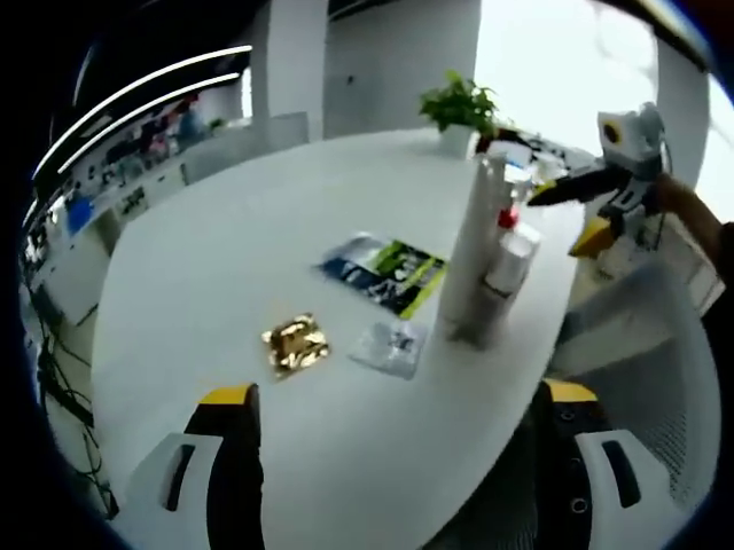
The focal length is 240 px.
**What's the camera depth reading for the point at (512, 284)? Roughly is fine.**
The camera is 18 cm from the point at (512, 284).

**Report the depth value at the point at (444, 91). Roughly is fine.**
It's roughly 76 cm from the lens.

**Camera-to-point at (476, 213) range? Roughly is fine.**
Looks like 15 cm.

**closer one? the point at (380, 175) / the point at (373, 203)**
Looks like the point at (373, 203).

**Who's farther from the camera here, the point at (424, 243) or the point at (548, 408)?**
The point at (424, 243), I'd say.

**Roughly how far is the point at (373, 203) from the point at (548, 408) in the actual scene? Roughly is fine.**
roughly 46 cm

